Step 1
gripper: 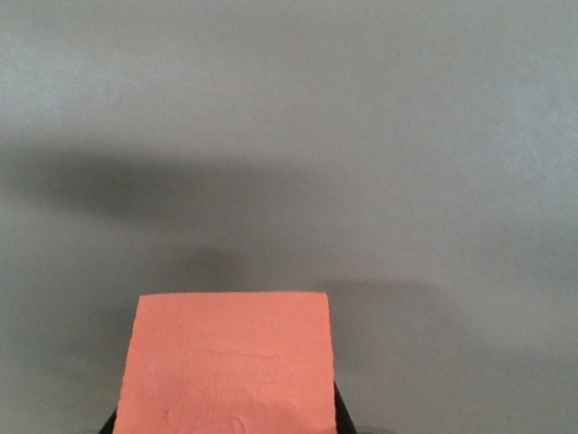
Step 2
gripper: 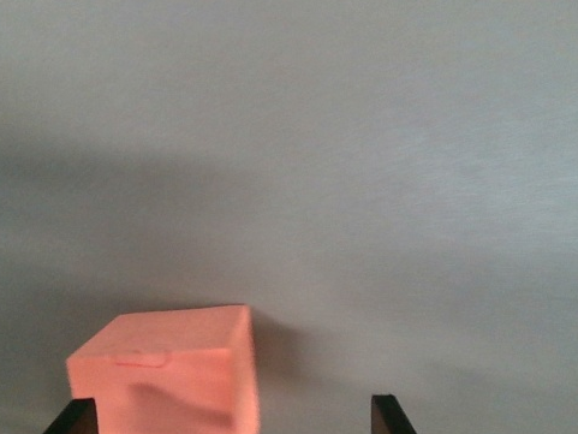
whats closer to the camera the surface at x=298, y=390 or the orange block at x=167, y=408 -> The orange block at x=167, y=408.
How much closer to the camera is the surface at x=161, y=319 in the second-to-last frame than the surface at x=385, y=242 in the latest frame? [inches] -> 2.7 in.
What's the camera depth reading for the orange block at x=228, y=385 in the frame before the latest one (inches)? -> 4.9 in.
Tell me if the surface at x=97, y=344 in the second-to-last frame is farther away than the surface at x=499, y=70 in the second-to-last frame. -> Yes.
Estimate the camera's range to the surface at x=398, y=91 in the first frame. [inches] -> 8.9 in.
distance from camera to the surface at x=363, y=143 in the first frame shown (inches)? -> 9.1 in.
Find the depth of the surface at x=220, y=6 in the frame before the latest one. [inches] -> 9.3 in.
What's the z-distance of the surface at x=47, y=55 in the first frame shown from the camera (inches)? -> 10.1 in.
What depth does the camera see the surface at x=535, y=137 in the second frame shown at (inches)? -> 8.2 in.
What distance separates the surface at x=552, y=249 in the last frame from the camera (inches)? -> 8.3 in.
